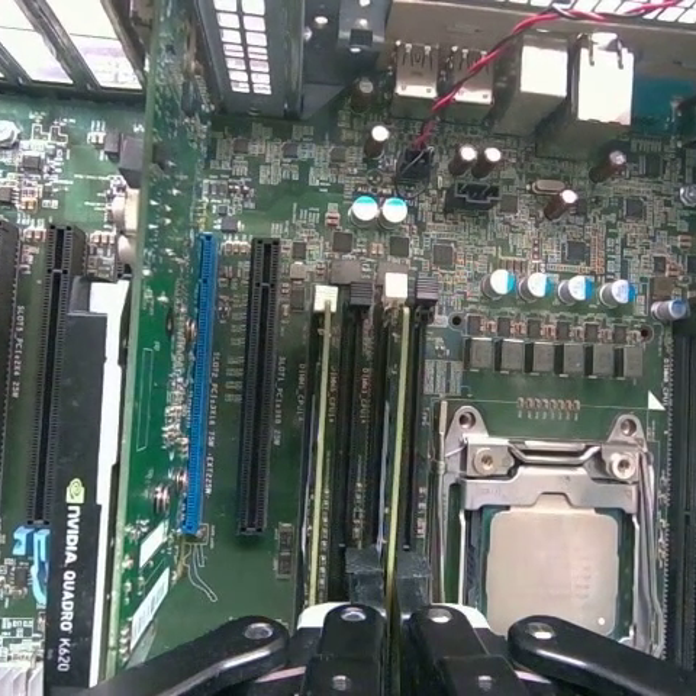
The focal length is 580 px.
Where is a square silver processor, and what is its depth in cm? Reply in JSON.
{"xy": [551, 557], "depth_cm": 18.2}
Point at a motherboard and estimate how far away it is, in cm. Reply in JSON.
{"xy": [258, 366], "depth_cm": 18.0}
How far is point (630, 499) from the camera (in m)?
0.186
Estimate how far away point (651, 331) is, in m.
0.197
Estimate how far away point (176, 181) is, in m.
0.133
